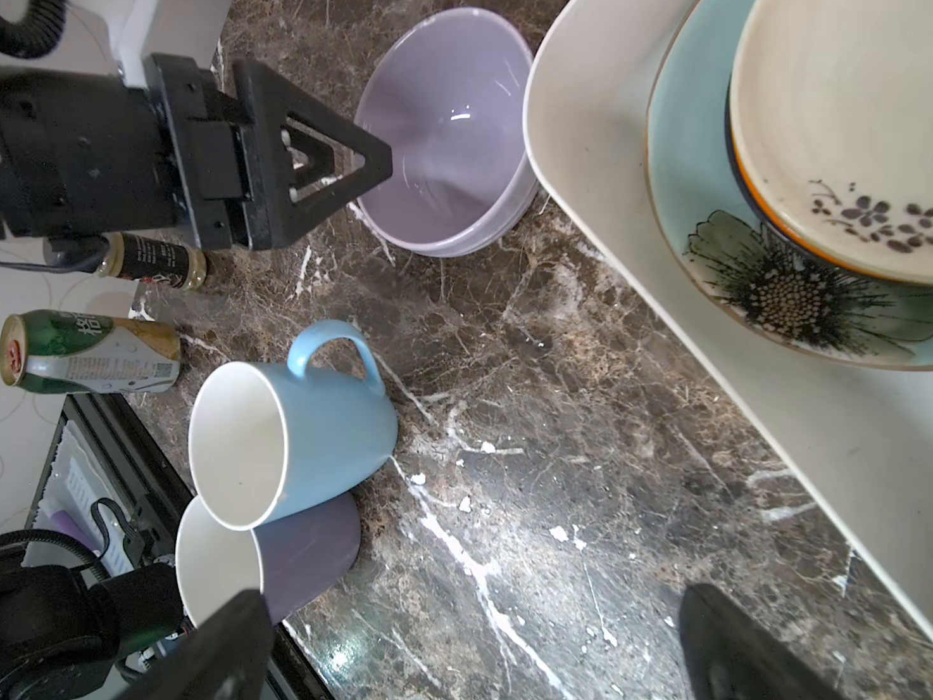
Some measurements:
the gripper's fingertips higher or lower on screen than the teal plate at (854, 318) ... lower
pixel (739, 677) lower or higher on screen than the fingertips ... lower
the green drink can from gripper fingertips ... 41.5 cm
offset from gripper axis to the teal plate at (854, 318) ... right: 16.1 cm, then up: 2.4 cm
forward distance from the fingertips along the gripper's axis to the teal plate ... 10.5 cm
